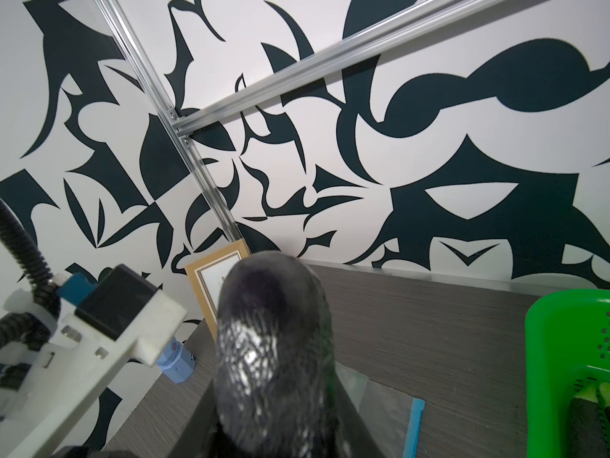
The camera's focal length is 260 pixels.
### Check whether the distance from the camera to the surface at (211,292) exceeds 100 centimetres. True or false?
False

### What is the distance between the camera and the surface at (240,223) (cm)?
The surface at (240,223) sits about 76.8 centimetres away.

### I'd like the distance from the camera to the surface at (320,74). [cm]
The depth is 38.8 centimetres.

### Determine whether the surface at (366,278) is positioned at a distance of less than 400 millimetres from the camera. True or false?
False

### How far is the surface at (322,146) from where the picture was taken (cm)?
Maybe 49.8 centimetres.

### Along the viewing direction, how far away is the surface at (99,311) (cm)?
11.2 centimetres from the camera.

